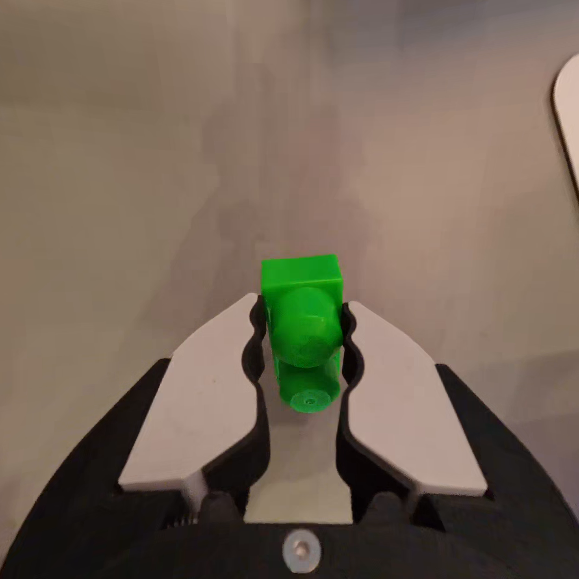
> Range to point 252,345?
approx. 100 millimeters
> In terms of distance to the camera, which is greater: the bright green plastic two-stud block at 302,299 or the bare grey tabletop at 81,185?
the bare grey tabletop
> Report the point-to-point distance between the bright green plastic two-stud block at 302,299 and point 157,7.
approx. 244 millimeters
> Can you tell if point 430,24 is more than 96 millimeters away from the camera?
yes
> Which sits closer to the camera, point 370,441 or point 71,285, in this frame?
point 370,441
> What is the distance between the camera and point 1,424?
approx. 203 millimeters
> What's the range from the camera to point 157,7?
approx. 243 millimeters
